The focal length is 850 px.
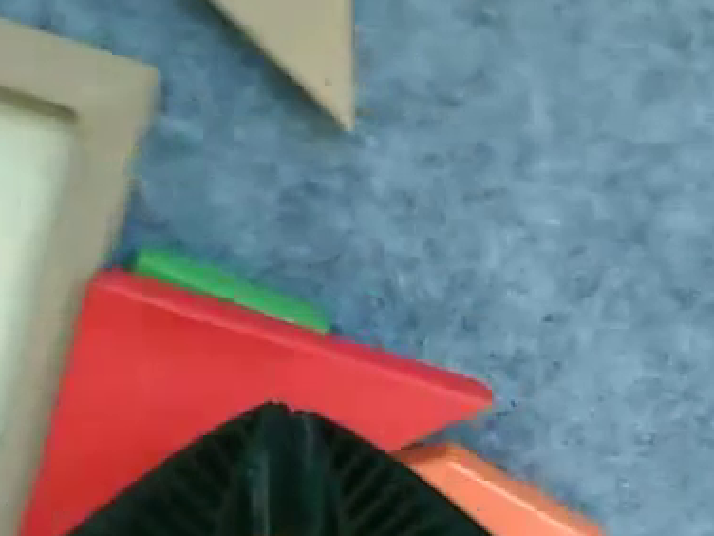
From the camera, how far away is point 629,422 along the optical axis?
0.155 meters

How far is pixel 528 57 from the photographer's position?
142 mm

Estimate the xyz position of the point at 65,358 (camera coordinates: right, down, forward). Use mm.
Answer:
(-50, 15, 145)

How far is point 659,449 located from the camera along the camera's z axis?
15.6cm

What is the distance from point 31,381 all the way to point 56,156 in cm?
3.8

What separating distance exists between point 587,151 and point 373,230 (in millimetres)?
39

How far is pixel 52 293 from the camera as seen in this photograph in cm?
14.2

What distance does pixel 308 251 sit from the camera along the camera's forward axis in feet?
0.488

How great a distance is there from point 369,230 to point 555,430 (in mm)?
50

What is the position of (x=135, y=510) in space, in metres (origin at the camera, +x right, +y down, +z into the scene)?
(-0.025, 0.027, 0.096)

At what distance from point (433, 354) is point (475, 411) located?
0.015 m

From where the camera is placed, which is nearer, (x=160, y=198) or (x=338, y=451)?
(x=338, y=451)

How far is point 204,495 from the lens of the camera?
10.1cm

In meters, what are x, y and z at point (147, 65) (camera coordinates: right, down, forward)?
(-0.033, -0.032, 0.136)

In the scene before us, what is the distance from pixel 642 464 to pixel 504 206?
5.4 centimetres

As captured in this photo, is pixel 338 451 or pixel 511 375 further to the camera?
pixel 511 375

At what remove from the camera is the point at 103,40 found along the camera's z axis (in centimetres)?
14.2

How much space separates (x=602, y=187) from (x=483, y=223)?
0.021m

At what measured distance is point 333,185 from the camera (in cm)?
14.6

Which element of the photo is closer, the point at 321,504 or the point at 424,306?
the point at 321,504

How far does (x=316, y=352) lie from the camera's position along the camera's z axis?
5.37 inches
